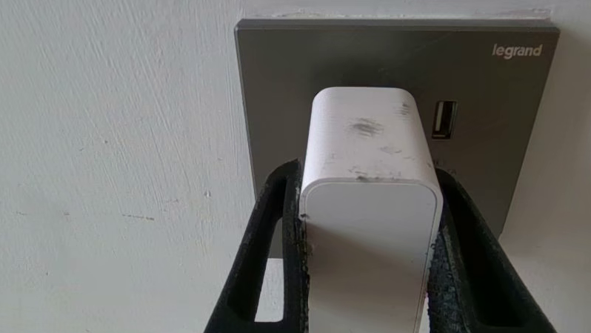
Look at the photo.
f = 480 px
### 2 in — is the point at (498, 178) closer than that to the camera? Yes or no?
No.

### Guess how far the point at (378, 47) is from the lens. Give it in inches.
Estimated at 5.0 in.

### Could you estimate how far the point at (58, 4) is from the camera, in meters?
It's about 0.140 m away.

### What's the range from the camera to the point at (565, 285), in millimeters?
178 mm from the camera.

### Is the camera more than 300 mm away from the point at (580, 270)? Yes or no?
No.

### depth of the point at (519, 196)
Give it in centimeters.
Depth: 15.7 cm.

